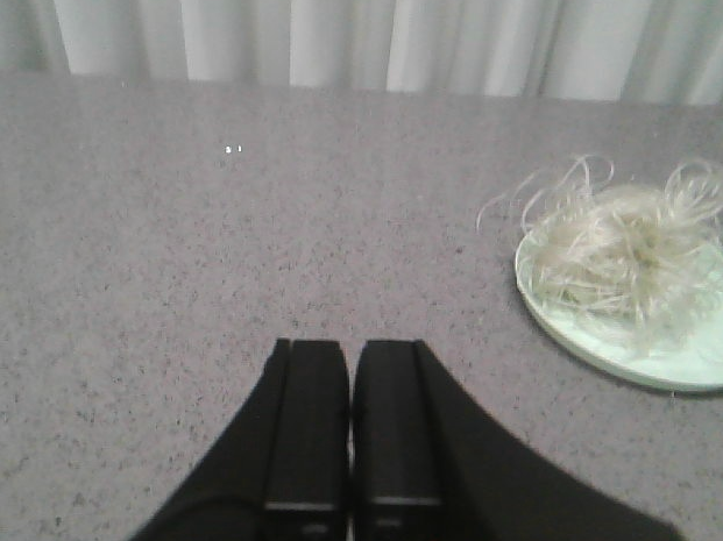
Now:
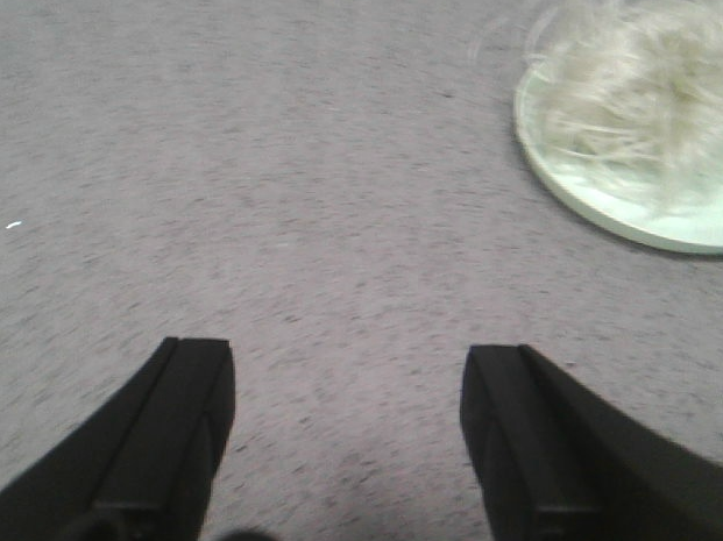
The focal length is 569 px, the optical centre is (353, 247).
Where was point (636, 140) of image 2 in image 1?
[612, 294]
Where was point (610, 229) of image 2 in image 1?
[595, 364]
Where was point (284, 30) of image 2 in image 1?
[327, 195]
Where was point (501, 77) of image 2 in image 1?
[502, 240]
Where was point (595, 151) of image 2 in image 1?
[579, 302]
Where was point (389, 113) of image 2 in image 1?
[411, 262]
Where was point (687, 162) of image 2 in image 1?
[655, 314]
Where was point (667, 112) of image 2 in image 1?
[633, 273]
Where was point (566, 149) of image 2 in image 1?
[556, 299]
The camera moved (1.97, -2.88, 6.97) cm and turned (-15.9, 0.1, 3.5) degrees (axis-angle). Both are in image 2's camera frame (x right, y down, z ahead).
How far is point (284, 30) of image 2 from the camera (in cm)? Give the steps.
In image 1: (327, 195)
Lens distortion: small
Corrected for the turn = (327, 195) rotated by (15.9, -0.1, -3.5) degrees = (316, 29)
Parallax in x = 316 - 284 = 32 px
Pixels from centre = 316 - 353 = -37 px
Depth = (focal length * move right - pixels from centre * move ahead) / parallax = (569 * 1.97 - (-37) * 6.97) / 32 = (1120.93 - (-257.89)) / 32 = 1378.82 / 32 = 43.1 cm
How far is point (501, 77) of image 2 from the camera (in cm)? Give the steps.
In image 1: (502, 240)
Lens distortion: small
Corrected for the turn = (502, 240) rotated by (15.9, -0.1, -3.5) degrees = (502, 68)
Parallax in y = 68 - 77 = -9 px, too small to triangulate
Depth by eye ≈ 39.7 cm
